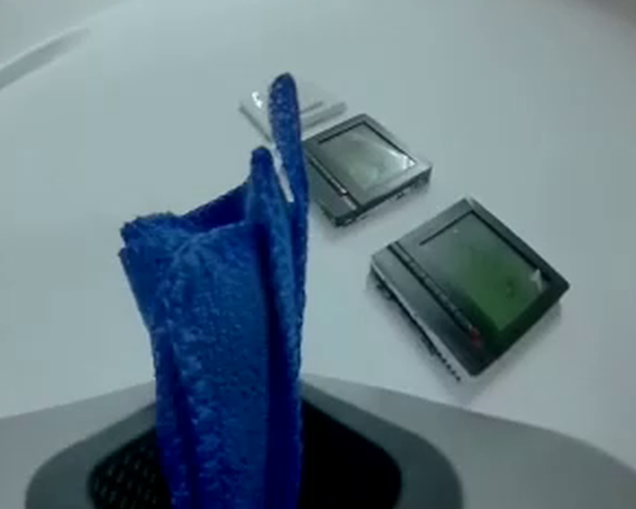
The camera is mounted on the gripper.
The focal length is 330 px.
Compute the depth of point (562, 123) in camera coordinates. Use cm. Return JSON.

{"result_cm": 27.8}

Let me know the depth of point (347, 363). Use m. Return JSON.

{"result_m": 0.178}

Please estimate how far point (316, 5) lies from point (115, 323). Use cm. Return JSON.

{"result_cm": 63.4}

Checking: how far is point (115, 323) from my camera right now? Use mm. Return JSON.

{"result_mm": 195}

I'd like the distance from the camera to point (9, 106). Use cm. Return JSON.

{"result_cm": 49.8}

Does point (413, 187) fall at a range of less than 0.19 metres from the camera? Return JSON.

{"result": false}

